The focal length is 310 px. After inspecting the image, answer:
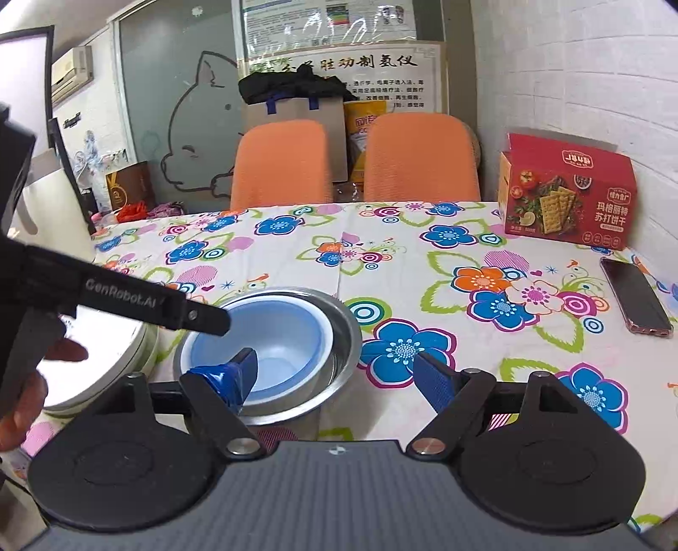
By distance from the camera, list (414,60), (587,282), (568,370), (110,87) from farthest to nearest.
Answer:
(110,87)
(414,60)
(587,282)
(568,370)

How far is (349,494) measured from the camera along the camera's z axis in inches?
1.72

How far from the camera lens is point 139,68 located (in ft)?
4.111

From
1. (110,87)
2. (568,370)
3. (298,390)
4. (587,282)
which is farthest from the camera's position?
(110,87)

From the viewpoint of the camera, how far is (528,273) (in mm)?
343

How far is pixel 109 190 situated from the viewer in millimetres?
1450

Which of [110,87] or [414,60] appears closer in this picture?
[414,60]

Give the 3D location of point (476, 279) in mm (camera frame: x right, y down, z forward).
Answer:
(160, 2, 345)

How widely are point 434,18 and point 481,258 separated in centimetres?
127.1

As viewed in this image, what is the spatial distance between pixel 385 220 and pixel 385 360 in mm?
306

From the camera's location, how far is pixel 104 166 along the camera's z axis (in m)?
1.619

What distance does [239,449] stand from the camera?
0.054 metres

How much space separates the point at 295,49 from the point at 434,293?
1374 mm

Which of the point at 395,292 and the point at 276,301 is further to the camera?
the point at 395,292

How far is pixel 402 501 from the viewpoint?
0.136ft

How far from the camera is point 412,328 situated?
0.949 ft

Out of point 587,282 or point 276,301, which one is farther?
point 587,282

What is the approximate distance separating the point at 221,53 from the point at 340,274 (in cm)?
150.7

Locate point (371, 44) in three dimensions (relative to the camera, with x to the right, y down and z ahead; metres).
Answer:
(0.142, -1.017, 1.105)

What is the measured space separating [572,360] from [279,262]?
1.203 ft

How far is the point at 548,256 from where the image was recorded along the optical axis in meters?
0.372

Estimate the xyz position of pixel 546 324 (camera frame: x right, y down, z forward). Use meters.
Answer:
(0.207, 0.047, 0.266)

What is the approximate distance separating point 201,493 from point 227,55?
171.7 cm
